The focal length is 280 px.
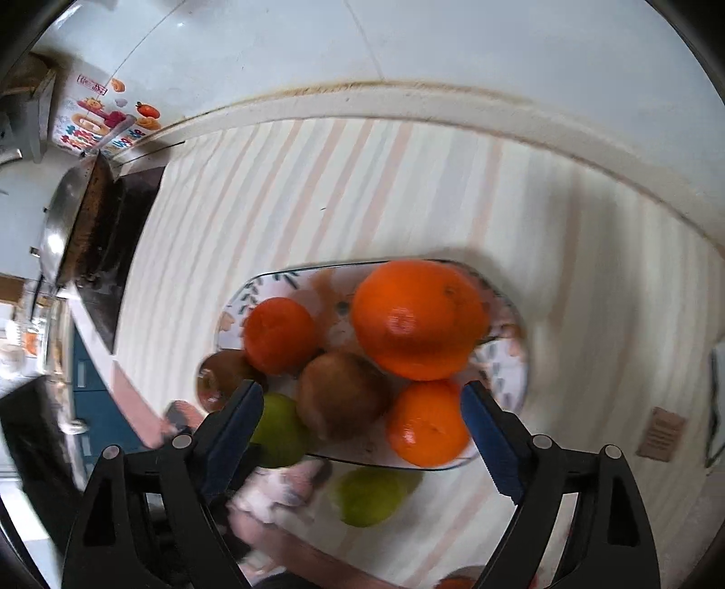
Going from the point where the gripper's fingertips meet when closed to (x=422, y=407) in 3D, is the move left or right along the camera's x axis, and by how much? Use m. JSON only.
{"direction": "right", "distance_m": 0.036}

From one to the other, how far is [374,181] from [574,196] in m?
0.195

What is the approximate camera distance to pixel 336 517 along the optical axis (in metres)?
0.220

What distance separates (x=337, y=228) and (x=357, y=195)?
3.8 cm

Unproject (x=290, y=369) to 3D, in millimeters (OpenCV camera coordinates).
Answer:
(-55, 47, 208)

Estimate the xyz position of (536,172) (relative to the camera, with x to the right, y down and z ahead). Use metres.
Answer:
(0.162, -0.124, 0.199)

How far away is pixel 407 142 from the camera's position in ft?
0.800

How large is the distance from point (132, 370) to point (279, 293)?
1.217ft

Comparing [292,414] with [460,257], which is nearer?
[292,414]

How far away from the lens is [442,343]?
14.2 cm

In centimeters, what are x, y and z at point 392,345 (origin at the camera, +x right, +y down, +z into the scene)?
(1.7, 2.1, 15.0)

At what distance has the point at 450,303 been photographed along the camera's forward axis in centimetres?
14.2

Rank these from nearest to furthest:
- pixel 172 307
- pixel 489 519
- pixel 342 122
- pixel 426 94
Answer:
pixel 489 519 < pixel 426 94 < pixel 342 122 < pixel 172 307

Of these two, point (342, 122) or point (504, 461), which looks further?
point (342, 122)

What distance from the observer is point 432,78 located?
0.614 feet

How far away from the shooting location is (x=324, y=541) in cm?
21.9

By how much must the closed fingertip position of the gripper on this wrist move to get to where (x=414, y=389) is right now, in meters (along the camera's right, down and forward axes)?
(0.032, 0.015, 0.039)

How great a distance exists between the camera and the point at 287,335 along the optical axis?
0.654 ft

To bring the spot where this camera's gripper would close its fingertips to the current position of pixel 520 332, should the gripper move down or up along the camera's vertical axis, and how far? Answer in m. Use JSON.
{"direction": "up", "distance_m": 0.020}

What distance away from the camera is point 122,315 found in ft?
1.290

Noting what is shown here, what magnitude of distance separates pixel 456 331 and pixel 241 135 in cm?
40.1

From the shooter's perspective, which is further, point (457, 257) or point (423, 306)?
point (457, 257)

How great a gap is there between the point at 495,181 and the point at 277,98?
0.890 ft

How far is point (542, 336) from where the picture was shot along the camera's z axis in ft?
0.612

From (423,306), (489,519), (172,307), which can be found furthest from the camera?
(172,307)

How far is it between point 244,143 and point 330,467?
1.375ft

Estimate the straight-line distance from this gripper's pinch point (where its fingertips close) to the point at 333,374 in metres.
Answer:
0.043
